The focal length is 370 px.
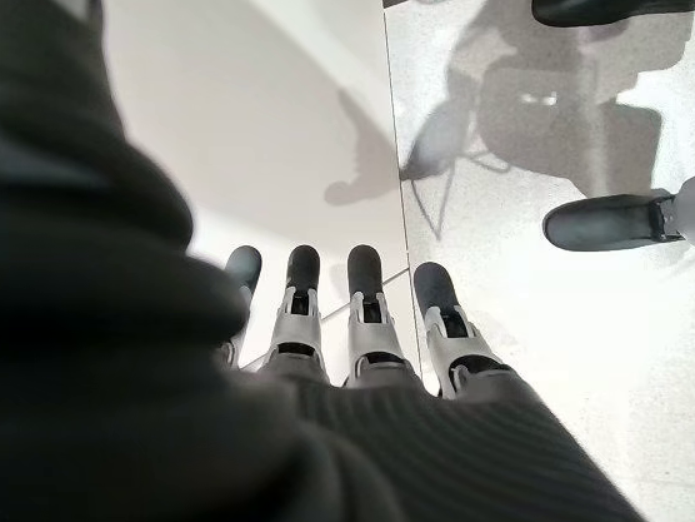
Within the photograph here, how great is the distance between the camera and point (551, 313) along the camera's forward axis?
55.6 cm

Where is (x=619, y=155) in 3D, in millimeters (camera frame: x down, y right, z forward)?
(-135, 344, 518)

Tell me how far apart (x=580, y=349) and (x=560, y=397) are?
0.239 ft

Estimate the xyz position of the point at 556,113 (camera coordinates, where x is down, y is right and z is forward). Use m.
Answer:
(-0.199, 0.278, 0.535)

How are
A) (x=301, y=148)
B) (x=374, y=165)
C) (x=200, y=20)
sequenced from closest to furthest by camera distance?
(x=200, y=20), (x=301, y=148), (x=374, y=165)

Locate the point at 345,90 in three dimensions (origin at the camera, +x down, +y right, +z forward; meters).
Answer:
(-0.179, -0.002, 0.390)

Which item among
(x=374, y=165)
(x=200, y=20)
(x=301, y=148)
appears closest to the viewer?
(x=200, y=20)

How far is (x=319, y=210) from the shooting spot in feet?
1.083

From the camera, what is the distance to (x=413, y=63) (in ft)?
1.910

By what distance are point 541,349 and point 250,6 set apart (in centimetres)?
55.0

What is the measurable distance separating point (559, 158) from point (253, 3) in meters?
0.450

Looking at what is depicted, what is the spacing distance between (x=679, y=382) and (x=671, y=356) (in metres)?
0.035

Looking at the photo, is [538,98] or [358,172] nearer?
[358,172]

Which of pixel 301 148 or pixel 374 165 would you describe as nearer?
pixel 301 148

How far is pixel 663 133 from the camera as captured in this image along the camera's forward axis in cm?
50.3

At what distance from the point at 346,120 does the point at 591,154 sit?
13.64 inches

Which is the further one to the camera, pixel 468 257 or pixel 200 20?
pixel 468 257

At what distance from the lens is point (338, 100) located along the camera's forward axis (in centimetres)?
37.4

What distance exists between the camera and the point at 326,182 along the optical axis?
0.345 m

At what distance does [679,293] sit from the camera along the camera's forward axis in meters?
0.515

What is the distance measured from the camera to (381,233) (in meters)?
0.442

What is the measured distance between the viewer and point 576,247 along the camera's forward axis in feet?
1.723

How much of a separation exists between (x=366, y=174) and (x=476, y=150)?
227 millimetres
